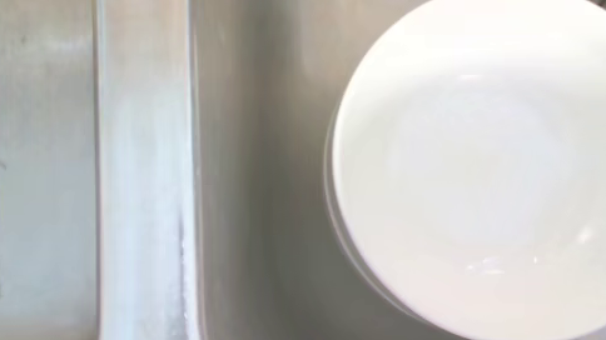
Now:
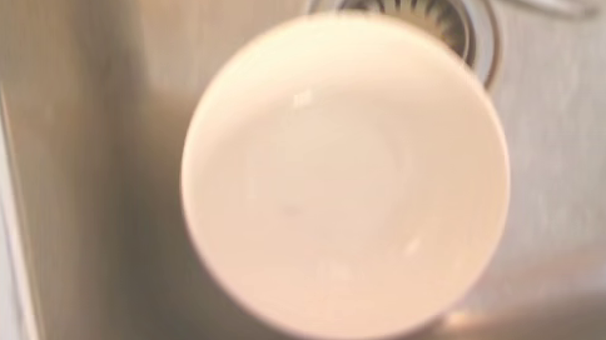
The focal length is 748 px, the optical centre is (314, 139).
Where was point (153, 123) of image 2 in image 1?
[294, 94]
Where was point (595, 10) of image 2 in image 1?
out of view
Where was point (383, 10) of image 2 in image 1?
hidden
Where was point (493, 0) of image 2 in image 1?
out of view
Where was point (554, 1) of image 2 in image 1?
out of view
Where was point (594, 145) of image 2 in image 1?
out of view
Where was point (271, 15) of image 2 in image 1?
out of view
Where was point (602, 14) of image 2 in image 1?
out of view
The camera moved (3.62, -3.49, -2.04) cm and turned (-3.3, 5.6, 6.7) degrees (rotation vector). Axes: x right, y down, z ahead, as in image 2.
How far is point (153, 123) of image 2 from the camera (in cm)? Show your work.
Match in image 1: (294, 94)
Lens distortion: small
With the camera's turn undone = (294, 94) rotated by (3.3, -5.6, -6.7) degrees = (213, 57)
Parallax in y = 57 − 123 = -66 px
Pixels from centre = 57 − 139 = -82 px
Depth = (focal length × move down − pixels from centre × move ahead) / parallax = (748 × (-3.49) − (-82) × (-2.04)) / (-66) = (-2610.52 − 167.28) / (-66) = -2777.8 / (-66) = 42.1 cm
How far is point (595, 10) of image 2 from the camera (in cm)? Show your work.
Match in image 1: out of view, so can't triangulate
Depth by eye ≈ 45.4 cm
